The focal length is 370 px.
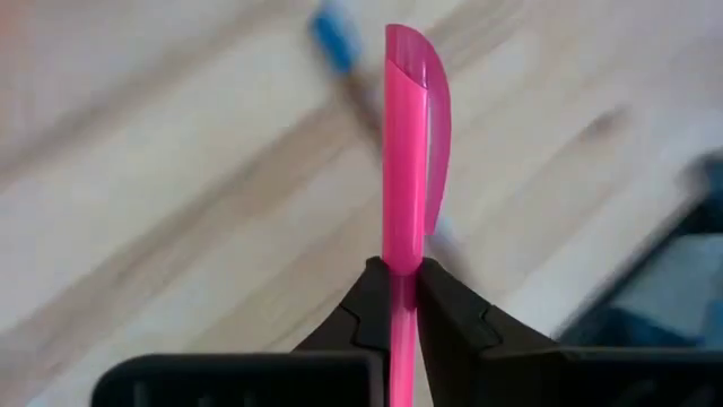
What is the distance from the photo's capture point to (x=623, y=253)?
19.9 cm

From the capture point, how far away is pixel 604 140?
183mm

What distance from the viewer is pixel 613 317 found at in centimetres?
20.1

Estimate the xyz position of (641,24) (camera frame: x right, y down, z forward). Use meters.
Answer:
(0.137, -0.091, 0.179)

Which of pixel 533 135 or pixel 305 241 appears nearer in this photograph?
pixel 305 241

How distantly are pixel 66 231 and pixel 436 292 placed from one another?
123 mm

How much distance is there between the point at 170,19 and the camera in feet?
0.395

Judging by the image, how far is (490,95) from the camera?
16.0 cm

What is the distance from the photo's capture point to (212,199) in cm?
13.3

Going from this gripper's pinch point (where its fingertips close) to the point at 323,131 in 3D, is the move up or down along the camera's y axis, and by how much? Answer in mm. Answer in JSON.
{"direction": "up", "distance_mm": 48}

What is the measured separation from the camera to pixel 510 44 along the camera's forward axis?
159 mm

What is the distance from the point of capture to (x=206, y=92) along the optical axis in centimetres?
12.7

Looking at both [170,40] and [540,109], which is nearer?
[170,40]

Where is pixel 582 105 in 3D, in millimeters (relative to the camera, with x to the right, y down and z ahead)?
(106, -49, 176)

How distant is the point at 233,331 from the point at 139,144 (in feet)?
0.254

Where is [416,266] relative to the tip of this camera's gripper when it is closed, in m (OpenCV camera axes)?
(0.003, -0.004, -0.015)

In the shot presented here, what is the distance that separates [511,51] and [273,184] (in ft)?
0.386

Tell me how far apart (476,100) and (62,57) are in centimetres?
15.0

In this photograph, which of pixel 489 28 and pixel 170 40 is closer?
pixel 170 40

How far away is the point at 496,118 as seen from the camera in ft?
0.533

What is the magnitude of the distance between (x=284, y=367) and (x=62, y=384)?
14.5 cm

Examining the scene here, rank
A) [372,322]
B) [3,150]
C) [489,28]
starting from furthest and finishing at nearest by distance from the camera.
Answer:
1. [489,28]
2. [3,150]
3. [372,322]

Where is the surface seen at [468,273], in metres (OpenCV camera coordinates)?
(0.049, 0.031, 0.171)

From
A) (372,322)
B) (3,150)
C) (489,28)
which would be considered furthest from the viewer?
(489,28)

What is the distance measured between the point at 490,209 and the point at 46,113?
0.561 feet

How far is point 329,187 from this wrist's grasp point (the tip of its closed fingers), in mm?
51

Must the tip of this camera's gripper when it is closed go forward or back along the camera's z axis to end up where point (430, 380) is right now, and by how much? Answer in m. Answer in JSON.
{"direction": "back", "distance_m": 0.025}
